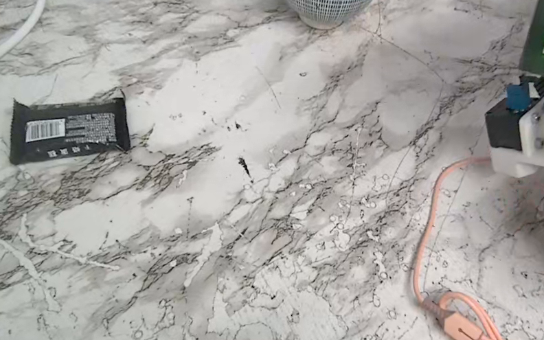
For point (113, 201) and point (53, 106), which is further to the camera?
point (53, 106)

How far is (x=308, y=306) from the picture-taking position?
29.8 centimetres

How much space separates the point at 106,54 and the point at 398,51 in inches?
10.61

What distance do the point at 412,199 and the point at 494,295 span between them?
87 millimetres

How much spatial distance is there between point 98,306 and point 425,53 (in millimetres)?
354

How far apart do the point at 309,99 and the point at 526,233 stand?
0.20 m

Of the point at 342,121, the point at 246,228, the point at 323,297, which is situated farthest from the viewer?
the point at 342,121

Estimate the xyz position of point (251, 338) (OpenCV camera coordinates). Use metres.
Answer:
(-0.011, 0.098, 0.284)

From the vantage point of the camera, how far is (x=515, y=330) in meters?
0.29

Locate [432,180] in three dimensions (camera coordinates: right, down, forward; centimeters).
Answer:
(13.1, 0.8, 35.8)

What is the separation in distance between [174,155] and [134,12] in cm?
16.9

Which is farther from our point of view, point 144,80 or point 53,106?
point 144,80

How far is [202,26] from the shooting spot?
45.2 centimetres

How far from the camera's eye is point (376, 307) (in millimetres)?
298

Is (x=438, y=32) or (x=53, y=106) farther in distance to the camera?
(x=438, y=32)

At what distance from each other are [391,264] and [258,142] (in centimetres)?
13.7

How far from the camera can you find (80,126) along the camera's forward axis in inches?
13.83

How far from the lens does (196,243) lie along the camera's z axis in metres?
0.32

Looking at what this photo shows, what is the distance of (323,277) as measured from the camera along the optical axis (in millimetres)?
310

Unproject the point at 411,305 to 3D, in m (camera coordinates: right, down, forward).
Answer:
(0.095, 0.085, 0.299)

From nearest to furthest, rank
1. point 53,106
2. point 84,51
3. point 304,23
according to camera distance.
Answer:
point 53,106, point 84,51, point 304,23

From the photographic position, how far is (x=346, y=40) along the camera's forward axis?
451mm

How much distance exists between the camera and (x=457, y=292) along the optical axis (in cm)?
30.5
